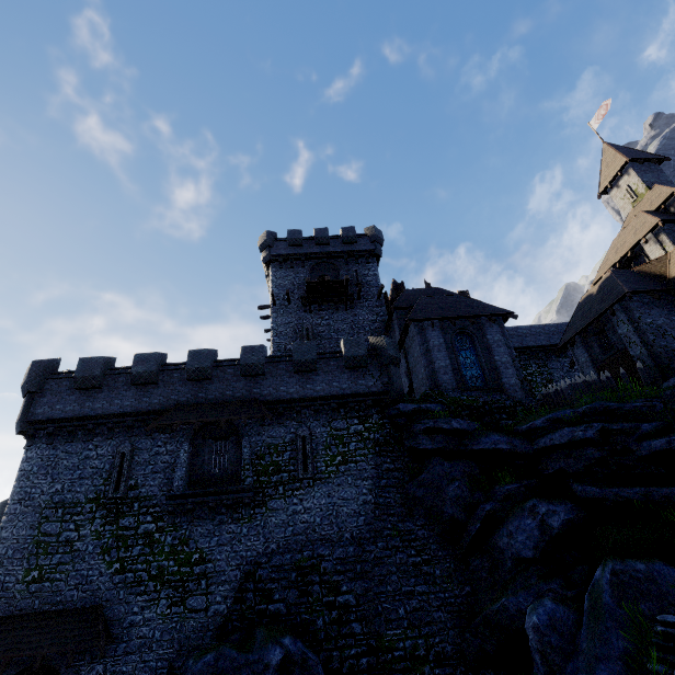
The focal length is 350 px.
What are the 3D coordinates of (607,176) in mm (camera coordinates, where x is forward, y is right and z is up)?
(35005, 26942, 15998)

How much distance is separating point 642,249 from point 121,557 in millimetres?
37713

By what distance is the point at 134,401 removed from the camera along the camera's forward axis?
1928cm

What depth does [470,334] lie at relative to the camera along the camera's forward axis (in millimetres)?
22465

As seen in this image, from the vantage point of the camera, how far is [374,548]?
1622 cm

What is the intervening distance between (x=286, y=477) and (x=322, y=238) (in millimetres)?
22167

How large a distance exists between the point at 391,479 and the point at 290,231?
2396 cm

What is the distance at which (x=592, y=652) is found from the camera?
888 centimetres

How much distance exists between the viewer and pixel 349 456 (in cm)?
1853

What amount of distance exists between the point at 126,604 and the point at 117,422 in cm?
838

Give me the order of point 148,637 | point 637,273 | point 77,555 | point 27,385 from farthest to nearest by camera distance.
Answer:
point 637,273, point 27,385, point 77,555, point 148,637

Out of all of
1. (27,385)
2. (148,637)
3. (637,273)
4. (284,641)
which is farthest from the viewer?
(637,273)

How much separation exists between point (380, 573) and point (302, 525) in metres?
4.12

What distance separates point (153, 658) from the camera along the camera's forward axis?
14.3 m

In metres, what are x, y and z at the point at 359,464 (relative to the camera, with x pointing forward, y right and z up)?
(18.35, 1.18, -6.66)

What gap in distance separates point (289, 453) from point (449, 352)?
37.1ft

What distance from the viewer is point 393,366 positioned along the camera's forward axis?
20.7 meters

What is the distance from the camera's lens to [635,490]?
13005 mm

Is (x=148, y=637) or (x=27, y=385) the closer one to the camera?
(x=148, y=637)

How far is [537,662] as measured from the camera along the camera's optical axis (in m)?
9.95

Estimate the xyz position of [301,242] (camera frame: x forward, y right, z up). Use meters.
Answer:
(32.61, -3.29, 8.77)

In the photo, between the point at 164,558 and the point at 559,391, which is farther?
the point at 559,391
